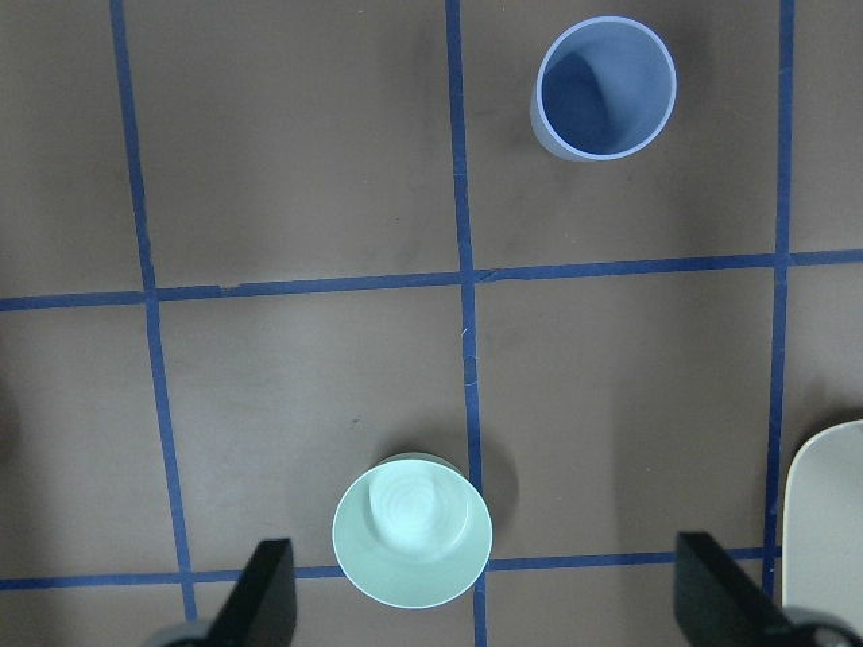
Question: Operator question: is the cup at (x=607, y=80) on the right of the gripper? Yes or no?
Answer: yes

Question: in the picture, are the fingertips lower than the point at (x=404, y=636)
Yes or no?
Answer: no

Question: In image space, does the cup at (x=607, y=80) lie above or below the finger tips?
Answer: above

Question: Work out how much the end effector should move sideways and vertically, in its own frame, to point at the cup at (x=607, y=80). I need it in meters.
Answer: 0.102 m to the right, then 0.195 m up

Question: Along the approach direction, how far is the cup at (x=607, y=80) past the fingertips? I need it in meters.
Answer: 0.285 m

